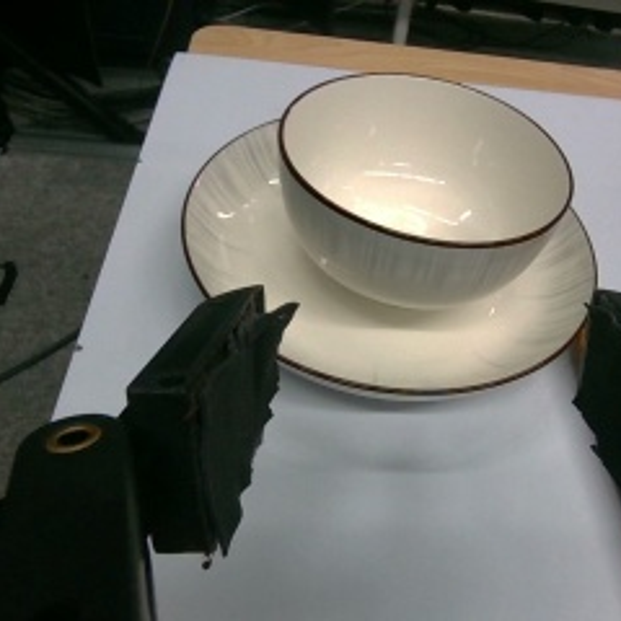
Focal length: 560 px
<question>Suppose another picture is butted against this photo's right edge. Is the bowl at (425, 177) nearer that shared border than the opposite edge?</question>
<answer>Yes</answer>
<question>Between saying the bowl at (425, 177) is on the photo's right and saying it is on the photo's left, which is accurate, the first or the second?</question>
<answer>The first</answer>
